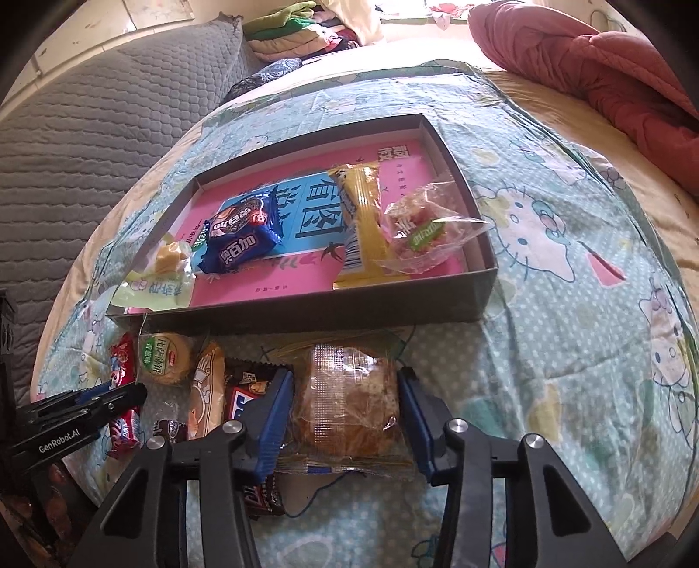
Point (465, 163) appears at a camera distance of 207 mm.
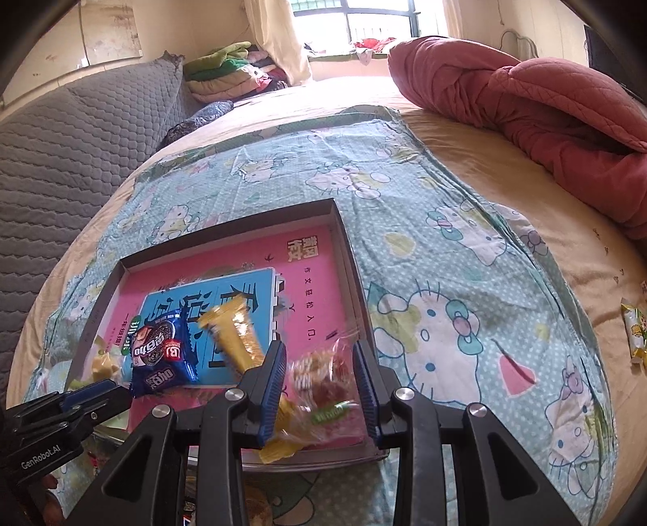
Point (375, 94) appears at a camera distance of 720 mm.
